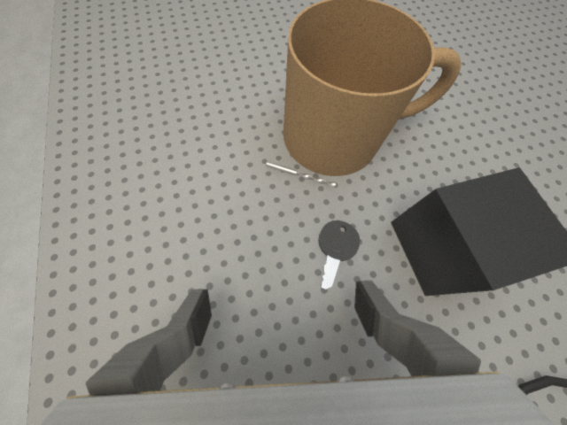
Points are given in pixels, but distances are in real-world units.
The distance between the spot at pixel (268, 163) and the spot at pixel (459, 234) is 12 cm.
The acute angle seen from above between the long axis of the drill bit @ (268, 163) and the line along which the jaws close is 22°.
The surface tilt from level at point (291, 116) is 90°.
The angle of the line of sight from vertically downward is 22°.
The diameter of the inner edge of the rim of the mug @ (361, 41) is 7 cm.
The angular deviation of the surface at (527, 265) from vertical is 90°.
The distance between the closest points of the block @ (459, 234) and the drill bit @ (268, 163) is 5 cm.
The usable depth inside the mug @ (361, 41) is 7 cm.
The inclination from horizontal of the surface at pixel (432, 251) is 90°.
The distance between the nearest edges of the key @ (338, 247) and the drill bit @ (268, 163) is 3 cm.
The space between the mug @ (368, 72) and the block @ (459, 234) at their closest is 5 cm.
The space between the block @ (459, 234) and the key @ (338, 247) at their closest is 3 cm.
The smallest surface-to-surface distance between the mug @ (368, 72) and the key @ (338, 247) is 4 cm.
